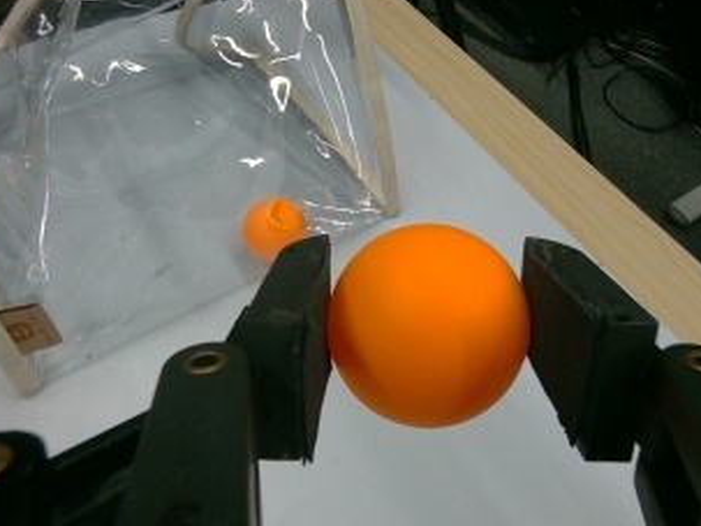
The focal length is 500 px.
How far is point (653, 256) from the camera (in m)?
0.410
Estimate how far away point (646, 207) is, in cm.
133.7
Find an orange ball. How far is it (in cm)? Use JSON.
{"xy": [276, 223], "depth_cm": 30.3}
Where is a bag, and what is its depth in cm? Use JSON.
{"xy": [163, 100], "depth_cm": 39.3}
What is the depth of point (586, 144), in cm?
143.1
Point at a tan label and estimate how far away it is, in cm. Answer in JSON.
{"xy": [26, 323], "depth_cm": 23.8}
